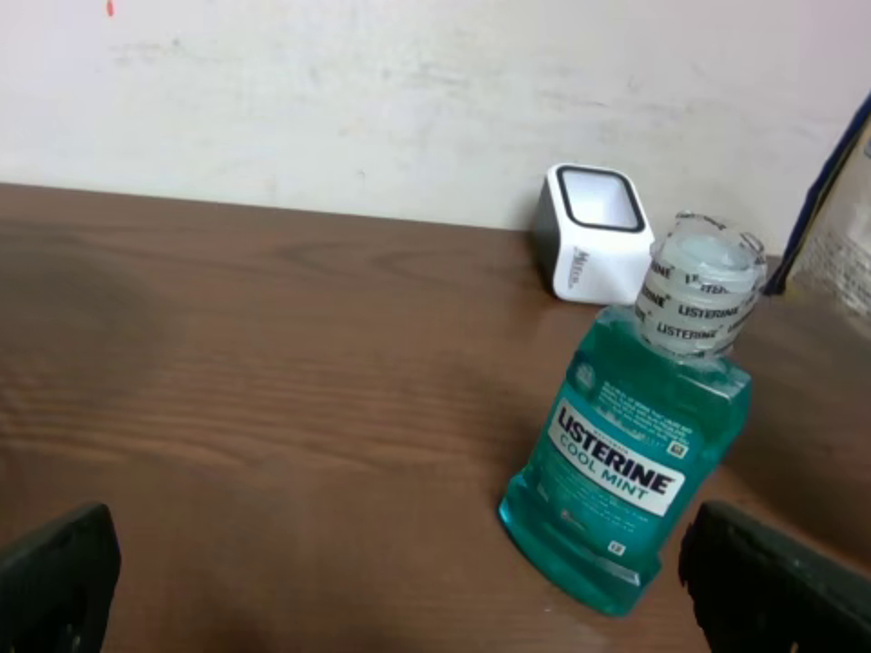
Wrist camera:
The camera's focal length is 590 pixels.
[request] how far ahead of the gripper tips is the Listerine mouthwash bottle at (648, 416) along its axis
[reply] Approx. 11 cm.
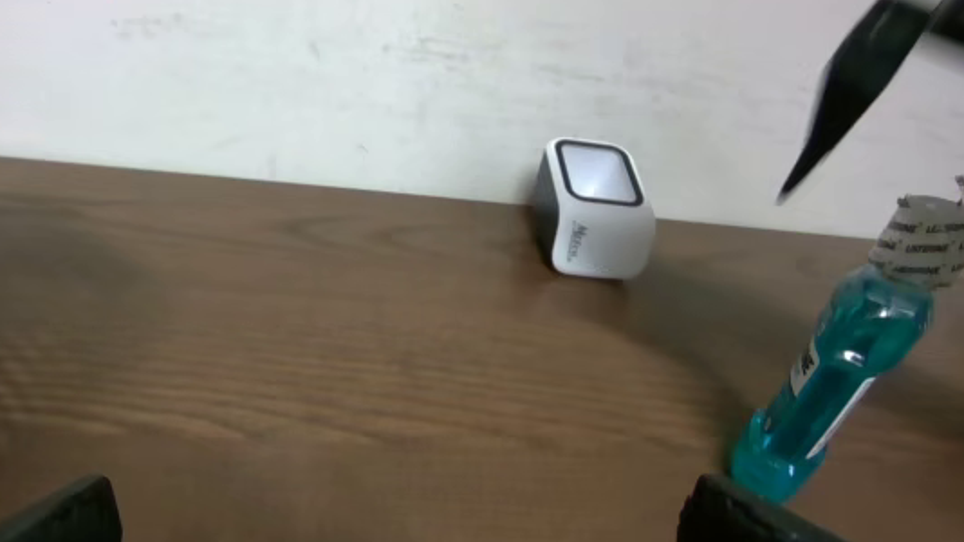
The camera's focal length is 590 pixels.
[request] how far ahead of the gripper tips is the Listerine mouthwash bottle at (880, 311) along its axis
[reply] Approx. 16 cm.
